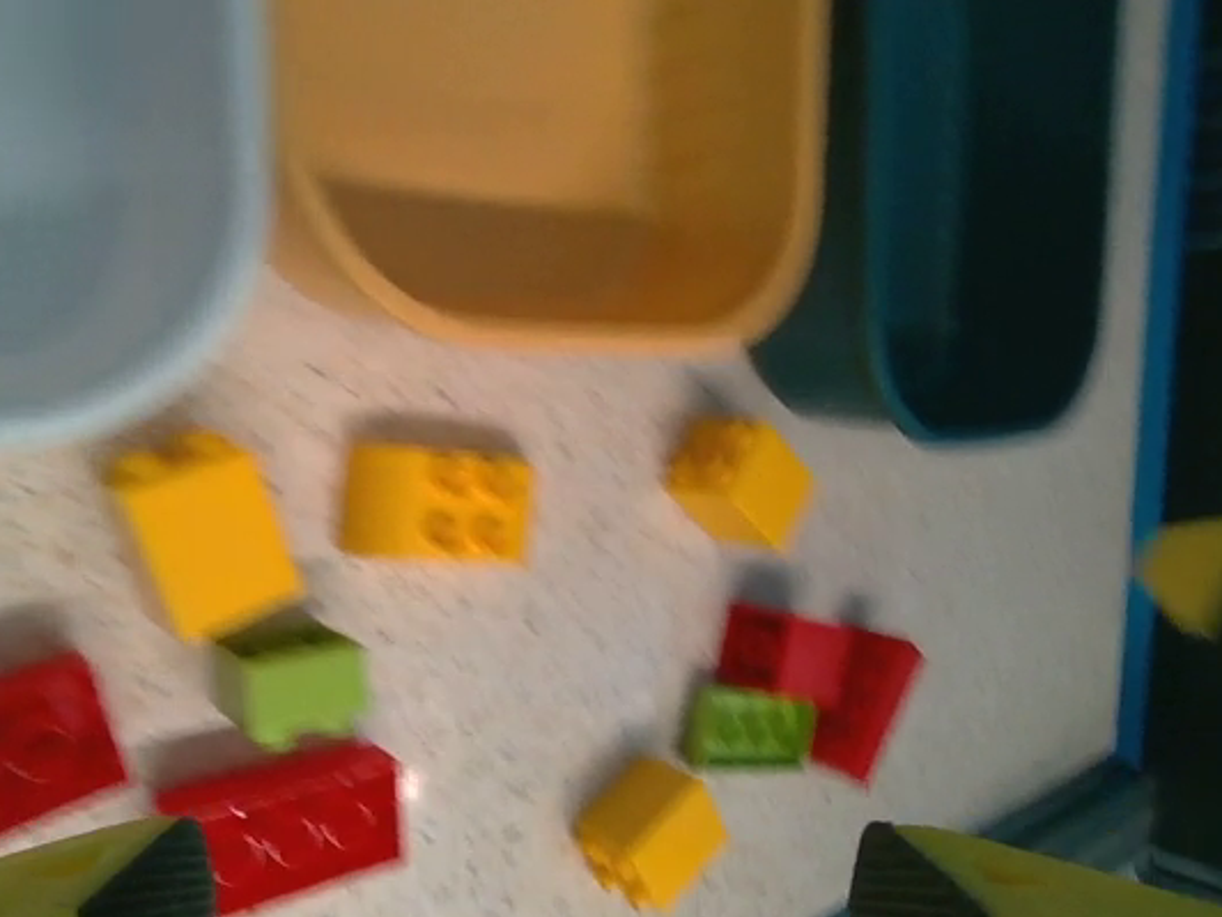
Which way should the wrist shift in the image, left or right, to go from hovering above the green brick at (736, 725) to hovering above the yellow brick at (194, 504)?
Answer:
left
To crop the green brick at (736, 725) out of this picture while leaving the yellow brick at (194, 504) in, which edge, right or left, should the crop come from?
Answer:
right
